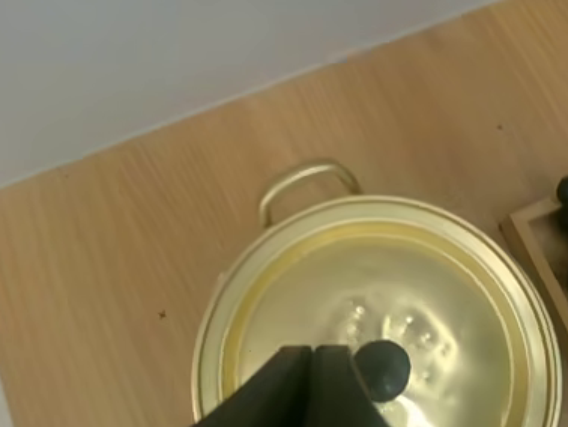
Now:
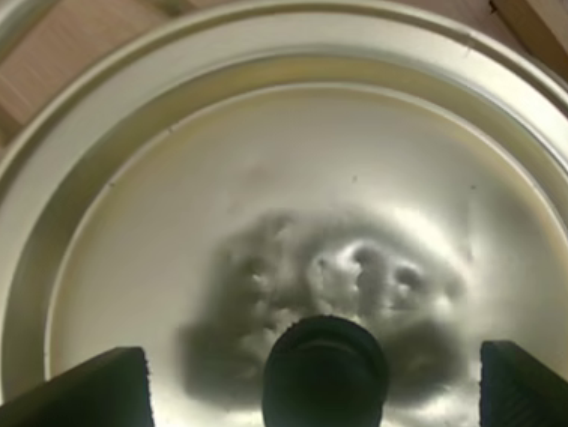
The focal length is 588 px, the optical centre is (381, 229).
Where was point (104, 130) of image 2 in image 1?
[311, 235]
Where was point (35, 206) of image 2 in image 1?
[270, 259]
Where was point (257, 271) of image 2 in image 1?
[357, 318]
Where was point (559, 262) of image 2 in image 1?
[502, 355]
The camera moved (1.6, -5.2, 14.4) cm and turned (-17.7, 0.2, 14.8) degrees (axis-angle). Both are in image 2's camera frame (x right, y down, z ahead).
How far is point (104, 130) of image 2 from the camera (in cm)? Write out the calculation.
Same point in image 1: (311, 235)
Lens distortion: small
Without the rotation = (311, 235) rotated by (17.7, -0.2, -14.8) degrees = (286, 69)
Shift in x = 286 - 104 = 182 px
Pixels from centre = 286 - 381 = -95 px
Depth = (focal length × move right - pixels from centre × move ahead) / shift = (588 × 1.6 - (-95) × 14.4) / 182 = (940.8 - (-1368)) / 182 = 2308.8 / 182 = 12.7 cm
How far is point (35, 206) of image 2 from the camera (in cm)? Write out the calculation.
Same point in image 1: (270, 259)
Lens distortion: small
Without the rotation = (270, 259) rotated by (17.7, -0.2, -14.8) degrees = (253, 105)
Shift in x = 253 - 35 = 218 px
Pixels from centre = 253 - 381 = -128 px
Depth = (focal length × move right - pixels from centre × move ahead) / shift = (588 × 1.6 - (-128) × 14.4) / 218 = (940.8 - (-1843.2)) / 218 = 2784 / 218 = 12.8 cm
